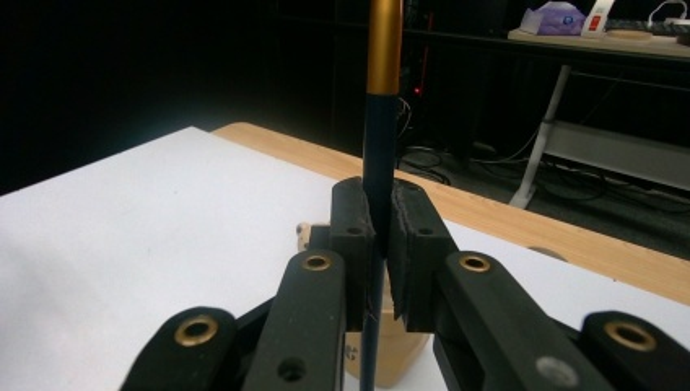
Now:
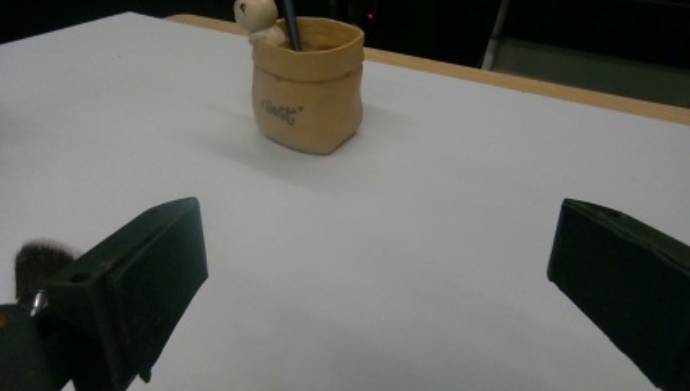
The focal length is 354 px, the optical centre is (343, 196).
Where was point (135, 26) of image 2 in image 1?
[192, 148]
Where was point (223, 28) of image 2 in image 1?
[277, 144]
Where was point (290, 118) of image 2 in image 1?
[351, 354]
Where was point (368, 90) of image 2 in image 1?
hidden
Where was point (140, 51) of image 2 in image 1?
[195, 185]
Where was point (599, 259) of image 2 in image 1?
on the gripper
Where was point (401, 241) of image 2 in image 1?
out of view
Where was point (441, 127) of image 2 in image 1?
hidden
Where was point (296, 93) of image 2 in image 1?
[358, 338]
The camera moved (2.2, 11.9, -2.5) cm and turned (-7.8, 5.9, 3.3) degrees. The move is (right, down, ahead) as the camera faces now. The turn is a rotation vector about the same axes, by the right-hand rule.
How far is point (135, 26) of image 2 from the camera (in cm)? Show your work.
Same point in image 1: (192, 148)
Lens distortion: small
With the camera's turn undone = (192, 148) rotated by (7.8, -5.9, -3.3) degrees = (138, 104)
Shift in y = 104 − 26 = 78 px
Pixels from centre = 104 − 196 = -92 px
Depth = (focal length × move down − pixels from centre × move ahead) / shift = (354 × 11.9 − (-92) × (-2.5)) / 78 = (4212.6 − 230) / 78 = 3982.6 / 78 = 51.1 cm
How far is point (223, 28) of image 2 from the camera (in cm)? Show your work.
Same point in image 1: (277, 144)
Lens distortion: small
With the camera's turn undone = (277, 144) rotated by (7.8, -5.9, -3.3) degrees = (231, 97)
Shift in y = 97 − 28 = 69 px
Pixels from centre = 97 − 196 = -99 px
Depth = (focal length × move down − pixels from centre × move ahead) / shift = (354 × 11.9 − (-99) × (-2.5)) / 69 = (4212.6 − 247.5) / 69 = 3965.1 / 69 = 57.5 cm
